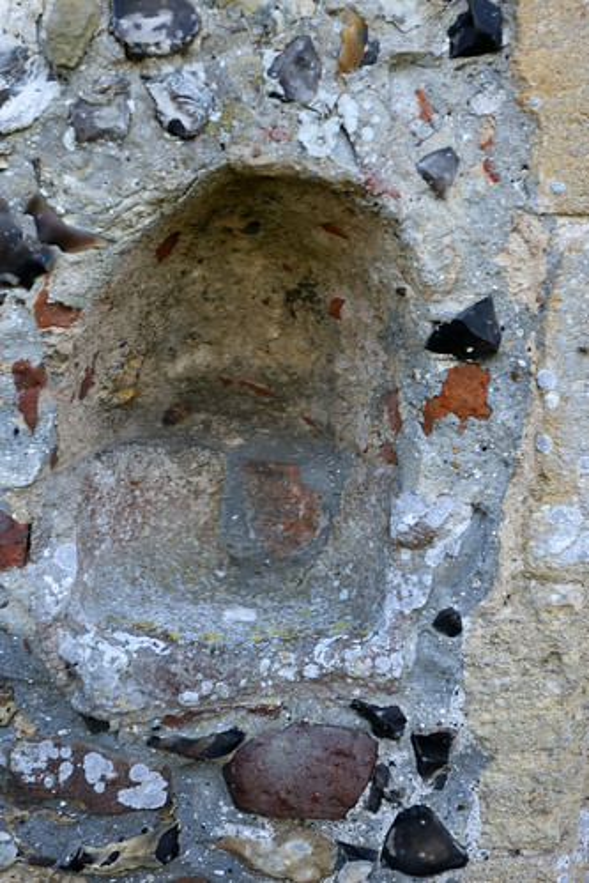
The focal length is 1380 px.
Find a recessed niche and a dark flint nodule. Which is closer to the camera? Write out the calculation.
Recessed niche: at (232, 448), depth ~ 141.1 cm
Dark flint nodule: at (200, 745), depth ~ 127.2 cm
Compare the depths: 127.2 < 141.1
Closer: dark flint nodule
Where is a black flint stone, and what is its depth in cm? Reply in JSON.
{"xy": [469, 333], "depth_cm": 123.8}
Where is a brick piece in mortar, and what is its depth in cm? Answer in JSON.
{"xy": [84, 777], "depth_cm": 125.8}
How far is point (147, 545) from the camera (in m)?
1.373
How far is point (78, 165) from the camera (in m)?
1.187
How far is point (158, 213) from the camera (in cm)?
121.1
